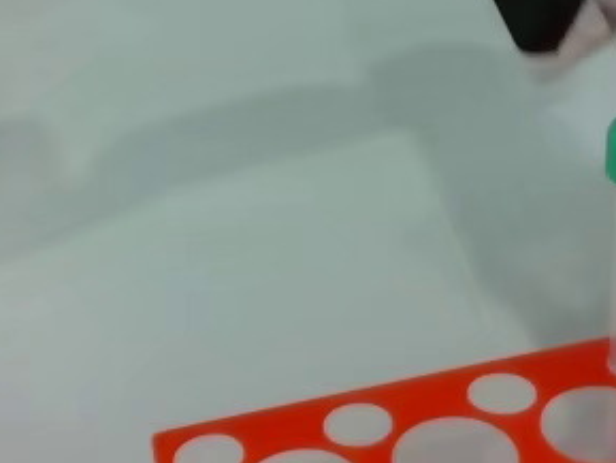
Operator: Out of pixel (561,380) and pixel (190,254), which is closer in? Reply in plain English.
Robot: Between pixel (561,380) and pixel (190,254), the one more in the foreground is pixel (561,380).
Operator: Out of pixel (561,173) and pixel (96,11), which is closer in? Reply in plain English.
Robot: Between pixel (561,173) and pixel (96,11), the one more in the foreground is pixel (561,173).
Operator: Out of pixel (50,321) and pixel (203,173), which is closer in? Reply in plain English.
Robot: Between pixel (50,321) and pixel (203,173), the one more in the foreground is pixel (50,321).
Operator: Can you tell if pixel (258,227) is more than 0.27 meters away from the camera? Reply YES or NO.
Robot: YES
